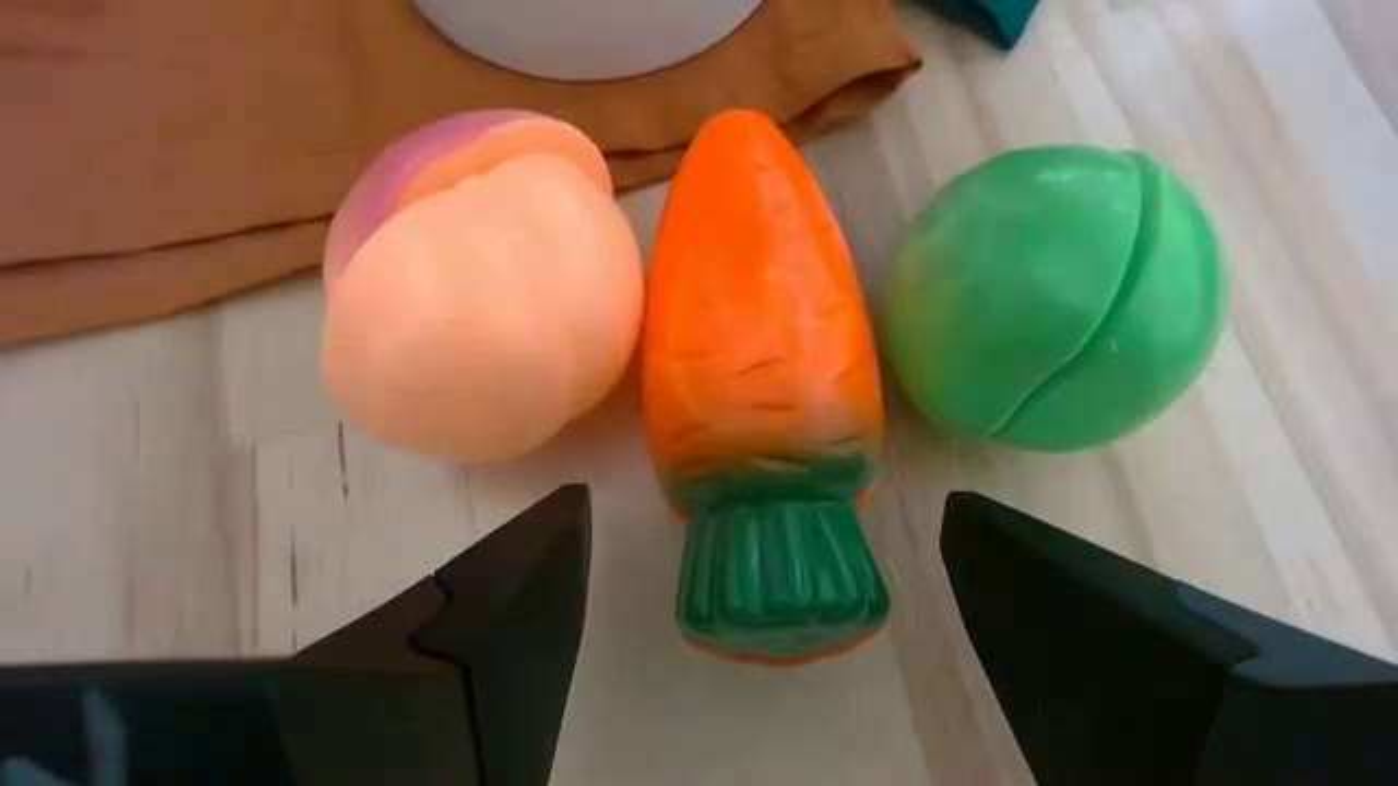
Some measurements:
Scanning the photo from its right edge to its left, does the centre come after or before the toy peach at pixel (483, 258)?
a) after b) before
b) before
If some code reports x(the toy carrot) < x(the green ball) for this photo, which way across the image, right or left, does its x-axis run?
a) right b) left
a) right
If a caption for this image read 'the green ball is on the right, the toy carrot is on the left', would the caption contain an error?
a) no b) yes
a) no
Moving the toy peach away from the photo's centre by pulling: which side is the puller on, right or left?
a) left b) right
a) left
